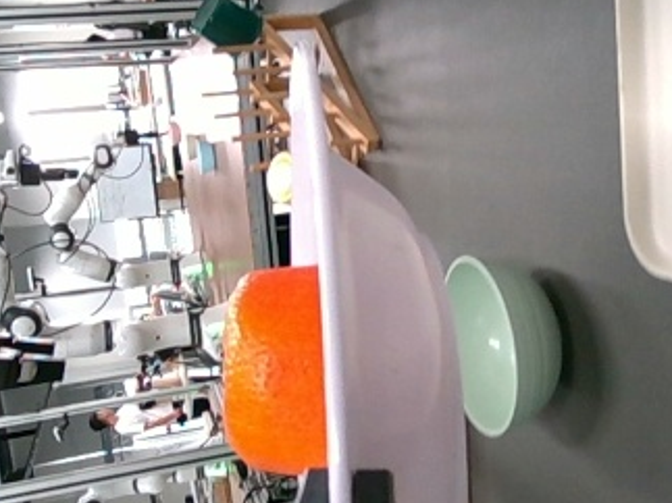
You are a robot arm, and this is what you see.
- measured depth of the spot at pixel <308, 271>: 21 cm
- depth reading for the spot at pixel <442, 34>: 73 cm
- sensor-to-spot at pixel <533, 431> distance: 64 cm
- z offset the spot at pixel <402, 38> from the spot at pixel <643, 335>: 35 cm
